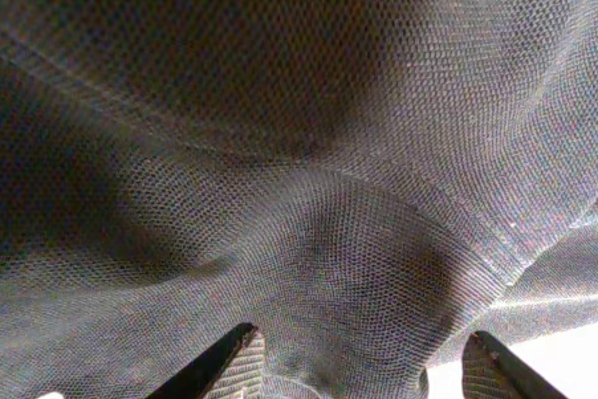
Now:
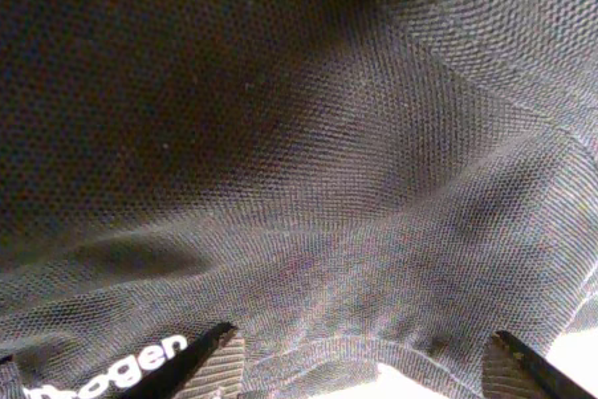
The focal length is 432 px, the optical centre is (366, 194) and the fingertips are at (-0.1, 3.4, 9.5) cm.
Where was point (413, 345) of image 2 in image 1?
[304, 381]
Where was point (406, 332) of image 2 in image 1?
[295, 368]
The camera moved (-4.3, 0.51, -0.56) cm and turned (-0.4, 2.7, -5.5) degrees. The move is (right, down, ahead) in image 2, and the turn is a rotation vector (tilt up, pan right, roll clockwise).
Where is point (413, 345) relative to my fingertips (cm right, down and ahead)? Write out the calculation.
In image 1: (304, 381)
Lens distortion: small
Corrected for the turn = (304, 381) rotated by (0.4, -2.7, 5.5) degrees = (266, 371)
Shift in x = 266 − 413 = -147 px
Pixels from centre = 266 − 366 = -100 px
Depth = (focal length × move right − pixels from centre × move ahead) ÷ shift = (432 × (-4.3) − (-100) × (-0.56)) ÷ (-147) = (-1857.6 − 56) ÷ (-147) = -1913.6 ÷ (-147) = 13.0 cm
Right of the camera = (x − centre x) × depth ÷ focal length = (413 − 366) × 13.0 ÷ 432 = 1.4 cm
Down from the camera = (y − centre y) × depth ÷ focal length = (345 − 194) × 13.0 ÷ 432 = 4.5 cm
Offset = (right, down, depth) − fingertips = (1.4, 4.5, 13.0) − (-0.1, 3.4, 9.5) = (1.5, 1.1, 3.5) cm
If I closed now, would that point be between the fingertips? no
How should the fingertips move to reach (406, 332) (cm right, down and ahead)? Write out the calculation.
In image 1: (295, 368)
Lens distortion: small
Corrected for the turn = (295, 368) rotated by (0.4, -2.7, 5.5) degrees = (258, 358)
Shift in x = 258 − 406 = -148 px
Pixels from centre = 258 − 366 = -108 px
Depth = (focal length × move right − pixels from centre × move ahead) ÷ shift = (432 × (-4.3) − (-108) × (-0.56)) ÷ (-148) = (-1857.6 − 60.48) ÷ (-148) = -1918.08 ÷ (-148) = 13.0 cm
Right of the camera = (x − centre x) × depth ÷ focal length = (406 − 366) × 13.0 ÷ 432 = 1.2 cm
Down from the camera = (y − centre y) × depth ÷ focal length = (332 − 194) × 13.0 ÷ 432 = 4.2 cm
Offset = (right, down, depth) − fingertips = (1.2, 4.2, 13.0) − (-0.1, 3.4, 9.5) = (1.3, 0.8, 3.5) cm
If I closed now, would that point be between the fingertips? no
